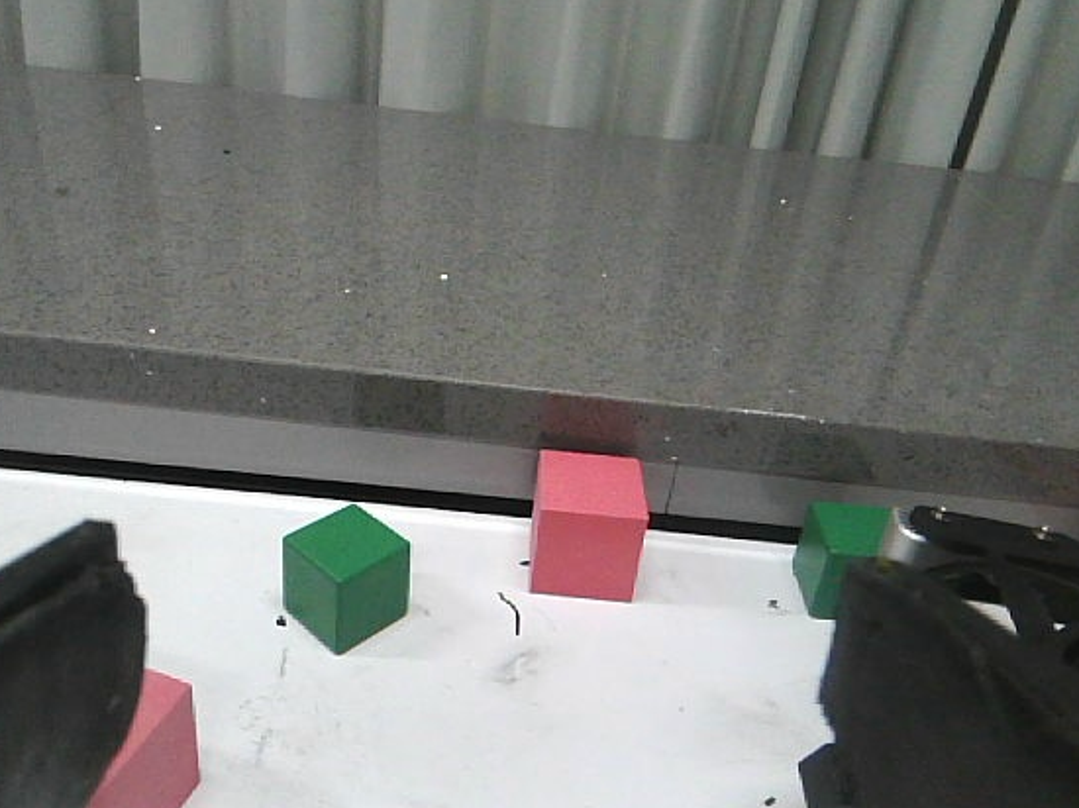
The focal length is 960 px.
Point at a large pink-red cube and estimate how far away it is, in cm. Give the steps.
Location: (591, 514)
Opposite edges: (581, 597), (597, 456)
Span in the image = √((597 - 581)² + (597 - 456)²) = 142 px
Actual span ≈ 8.0 cm
Distance = focal length · actual span / span in the image = 960 · 8.0 / 142 = 54.1 cm
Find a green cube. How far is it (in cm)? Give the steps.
Location: (346, 563)
Opposite edges: (289, 610), (403, 540)
Span in the image = √((403 - 289)² + (610 - 540)²) = 134 px
Actual span ≈ 7.1 cm
Distance = focal length · actual span / span in the image = 960 · 7.1 / 134 = 50.9 cm
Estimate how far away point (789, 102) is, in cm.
111.0
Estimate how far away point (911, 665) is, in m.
0.088
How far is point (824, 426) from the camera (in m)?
0.563
